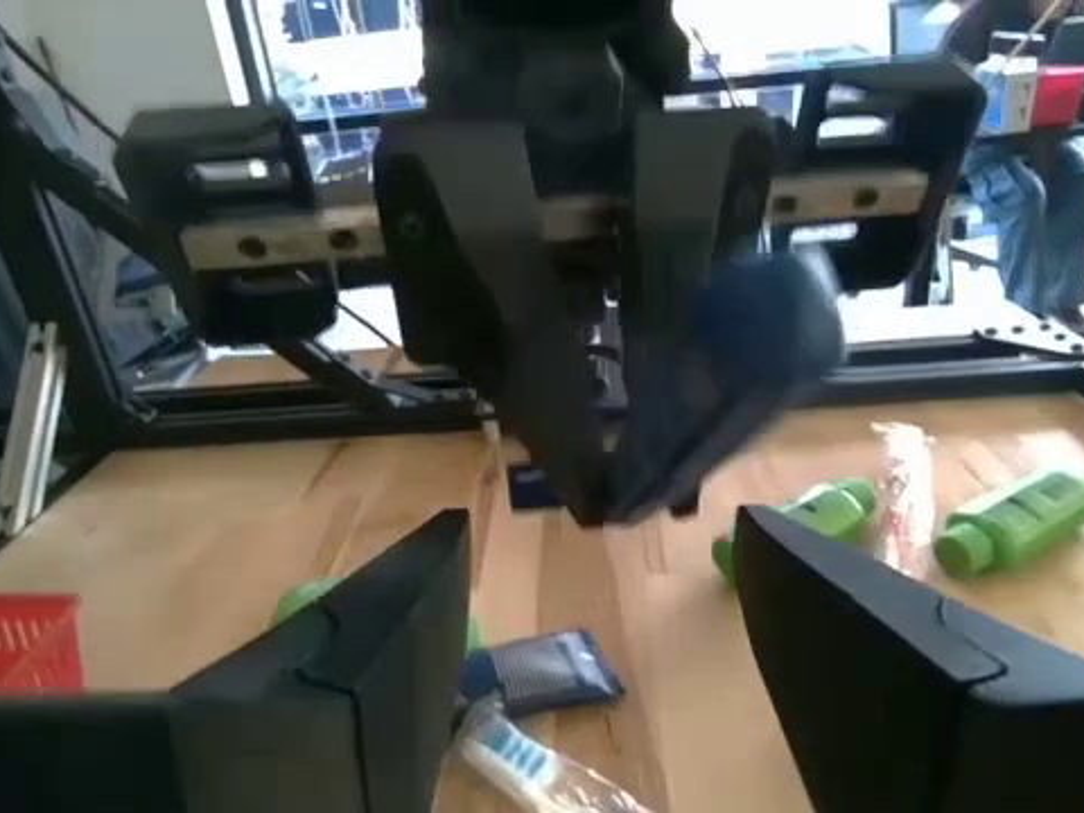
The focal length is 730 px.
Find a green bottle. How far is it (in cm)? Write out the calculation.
Position in the image: (1019, 520)
Edges: (1002, 488), (1036, 557)
Size in the image = √((1036 − 1002)² + (557 − 488)²) = 77 px
True size ≈ 3.7 cm
Depth = focal length × true size / size in the image = 730 × 3.7 / 77 = 35.1 cm
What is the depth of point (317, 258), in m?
0.165
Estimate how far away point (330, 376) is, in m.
0.542
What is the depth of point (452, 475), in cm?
49.4
